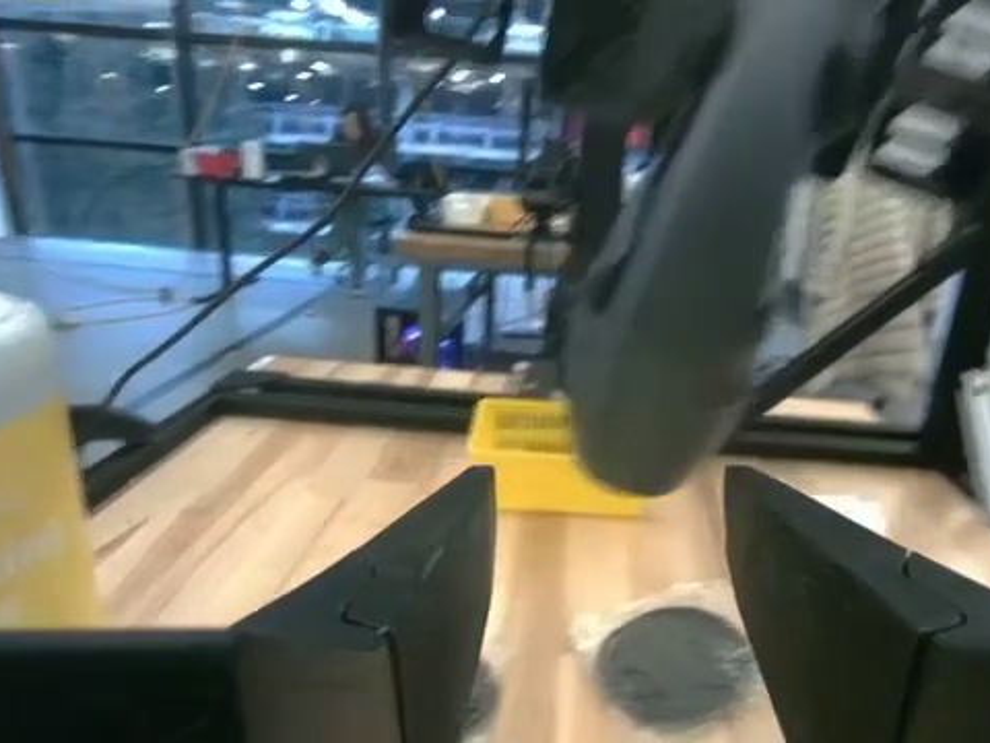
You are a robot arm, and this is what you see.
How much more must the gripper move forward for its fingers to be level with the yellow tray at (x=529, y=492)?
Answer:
369 millimeters forward.
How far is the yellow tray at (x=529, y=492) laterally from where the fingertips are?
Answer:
35 millimeters to the left to line up with the yellow tray at (x=529, y=492).
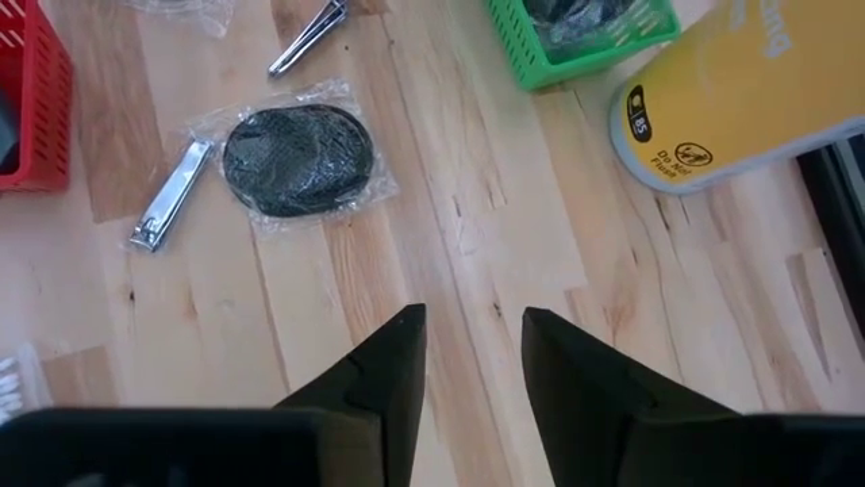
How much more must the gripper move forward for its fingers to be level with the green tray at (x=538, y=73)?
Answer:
221 millimeters forward.
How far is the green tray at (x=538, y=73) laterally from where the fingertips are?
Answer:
60 millimeters to the right to line up with the green tray at (x=538, y=73).
